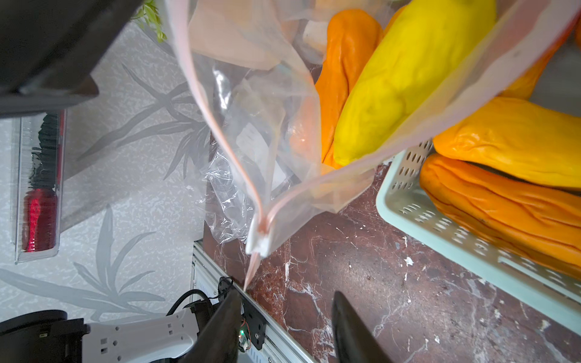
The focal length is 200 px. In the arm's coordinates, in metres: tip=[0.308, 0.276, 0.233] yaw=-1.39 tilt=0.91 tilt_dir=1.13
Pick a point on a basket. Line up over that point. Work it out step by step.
Basket: at (448, 242)
Spot straight below the gripper: (417, 231)
Error right in the image ≈ 0.041 m
Error up in the image ≈ 0.008 m (measured parallel to the ground, though from here the point appears below the landing spot)
Image right, in the arm's axes = (cos(yaw), sin(yaw)) = (cos(-1.39), sin(-1.39)) = (0.180, -0.984)
Image up, in the arm's axes = (-sin(yaw), cos(yaw)) = (0.984, 0.180)
Move = error right × image right + error up × image up = 0.041 × (0.180, -0.984) + 0.008 × (0.984, 0.180) = (0.015, -0.039) m
Target = tip + move = (0.308, 0.276) + (0.015, -0.039) = (0.323, 0.237) m
Distance to move = √(0.015² + (-0.039)²) = 0.042 m
Already lined up (within 0.02 m)? 0.042 ≥ 0.02, so no
